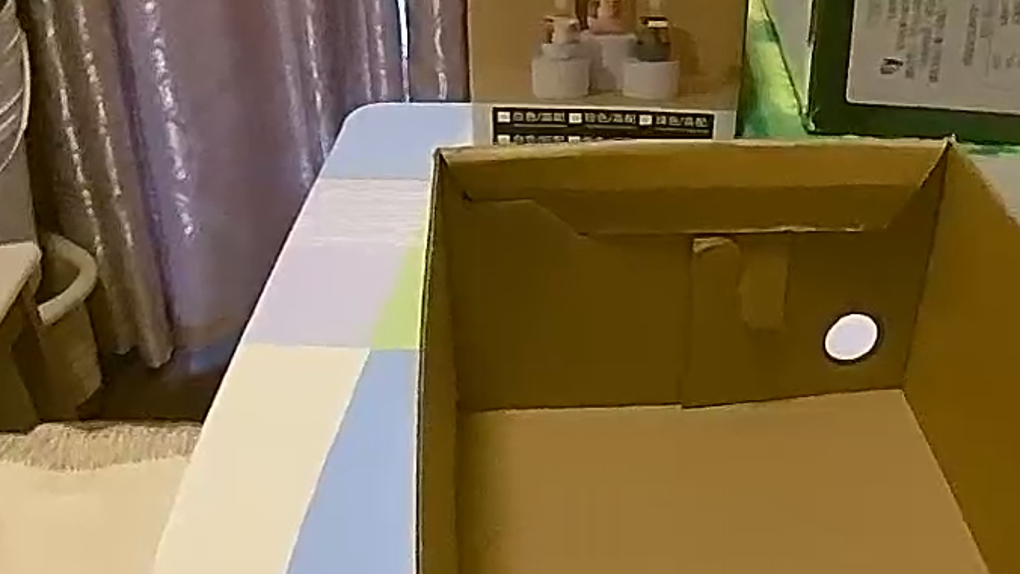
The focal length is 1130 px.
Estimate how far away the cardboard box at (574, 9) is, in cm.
52.8
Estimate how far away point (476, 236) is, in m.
0.439
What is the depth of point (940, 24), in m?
0.463
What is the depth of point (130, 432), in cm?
90.7
